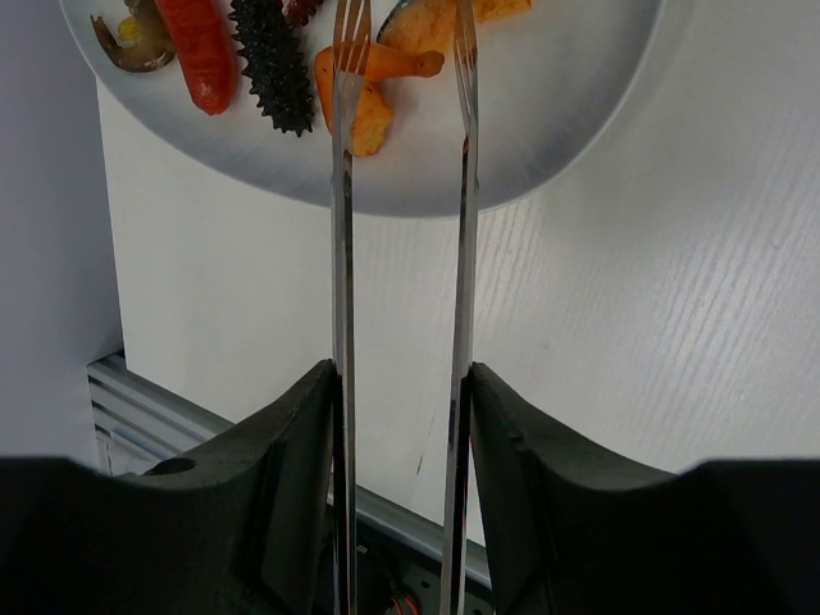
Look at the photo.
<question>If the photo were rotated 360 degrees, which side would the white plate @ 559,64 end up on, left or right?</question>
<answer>right</answer>
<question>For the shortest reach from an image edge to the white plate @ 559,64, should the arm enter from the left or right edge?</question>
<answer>right</answer>
